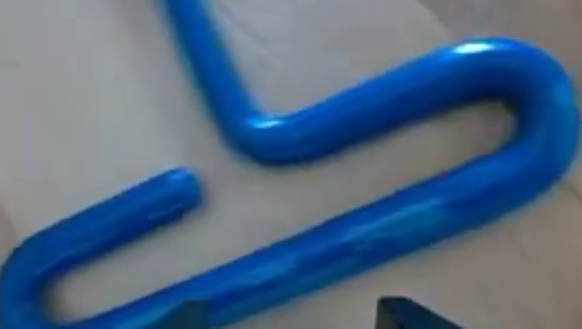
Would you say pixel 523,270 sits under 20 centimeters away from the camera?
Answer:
Yes.
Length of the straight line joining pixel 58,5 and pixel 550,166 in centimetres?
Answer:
Approx. 9.2 centimeters.
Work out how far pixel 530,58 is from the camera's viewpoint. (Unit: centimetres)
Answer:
Approx. 11.6 centimeters.
